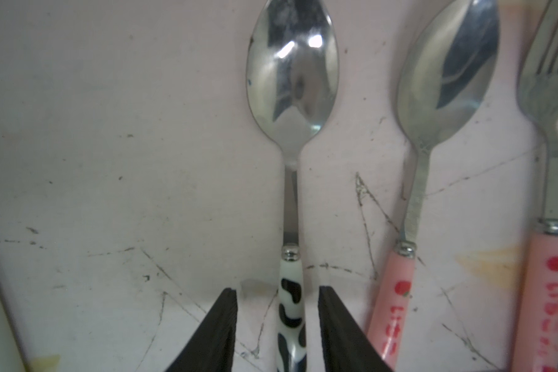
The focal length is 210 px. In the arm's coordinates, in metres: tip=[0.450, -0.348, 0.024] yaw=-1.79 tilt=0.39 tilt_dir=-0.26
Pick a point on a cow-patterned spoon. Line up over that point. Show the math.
Cow-patterned spoon: pixel (291, 87)
Where the gripper would land: (278, 299)
Gap right in the picture ≈ 0.006 m
Gap up in the picture ≈ 0.087 m
Picture right, in the arm's axes = (cos(yaw), sin(yaw)) = (cos(-1.79), sin(-1.79)) = (-0.217, -0.976)
Picture up, in the arm's axes = (-sin(yaw), cos(yaw)) = (0.976, -0.217)
Move = gap right × picture right + gap up × picture up = 0.006 × (-0.217, -0.976) + 0.087 × (0.976, -0.217) = (0.084, -0.025) m
Target = tip + move = (0.450, -0.348) + (0.084, -0.025) = (0.534, -0.373) m
Distance to move = √(0.084² + (-0.025)²) = 0.088 m
Lined up already (within 0.02 m)? 0.088 ≥ 0.02, so no
